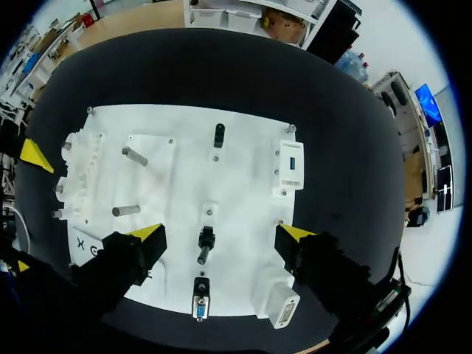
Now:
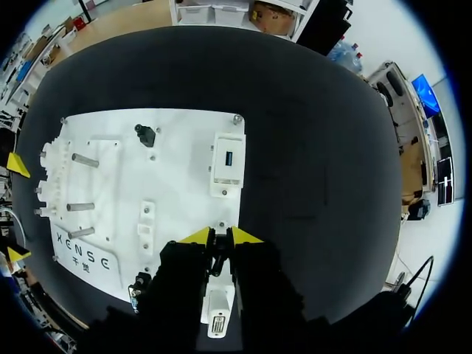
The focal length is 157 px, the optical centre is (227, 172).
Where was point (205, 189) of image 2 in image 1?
[267, 191]
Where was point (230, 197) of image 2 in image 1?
[288, 197]
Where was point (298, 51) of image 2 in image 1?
[325, 68]
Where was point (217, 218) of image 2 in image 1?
[276, 217]
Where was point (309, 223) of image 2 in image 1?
[341, 220]
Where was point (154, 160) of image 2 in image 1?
[217, 161]
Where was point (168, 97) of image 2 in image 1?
[223, 100]
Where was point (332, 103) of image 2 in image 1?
[355, 118]
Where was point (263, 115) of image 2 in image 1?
[307, 126]
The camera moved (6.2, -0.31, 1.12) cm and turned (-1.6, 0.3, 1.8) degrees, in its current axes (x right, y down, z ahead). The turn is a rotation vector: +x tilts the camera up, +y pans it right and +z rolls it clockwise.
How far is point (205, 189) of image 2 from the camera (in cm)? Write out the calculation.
Match in image 1: (267, 191)
Lens distortion: small
With the camera's turn undone = (267, 191) rotated by (1.6, -0.3, -1.8) degrees = (267, 185)
Parallax in x = 267 - 205 = 62 px
Pixels from centre = 267 - 227 = 40 px
Depth = (focal length * move right - pixels from centre * move ahead) / parallax = (157 * 6.2 - 40 * 1.12) / 62 = (973.4 - 44.8) / 62 = 928.6 / 62 = 15.0 cm
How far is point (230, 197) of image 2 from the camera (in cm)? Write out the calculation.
Match in image 1: (288, 197)
Lens distortion: small
With the camera's turn undone = (288, 197) rotated by (1.6, -0.3, -1.8) degrees = (288, 191)
Parallax in x = 288 - 230 = 58 px
Pixels from centre = 288 - 227 = 61 px
Depth = (focal length * move right - pixels from centre * move ahead) / parallax = (157 * 6.2 - 61 * 1.12) / 58 = (973.4 - 68.32) / 58 = 905.08 / 58 = 15.6 cm
